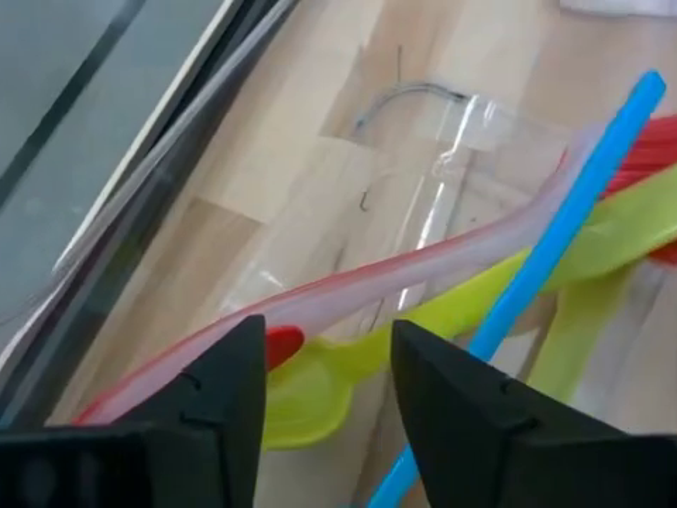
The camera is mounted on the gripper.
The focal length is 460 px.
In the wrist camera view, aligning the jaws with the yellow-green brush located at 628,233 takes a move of 9 cm to the right and 1 cm up.
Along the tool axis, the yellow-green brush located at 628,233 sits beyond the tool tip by 4 cm.
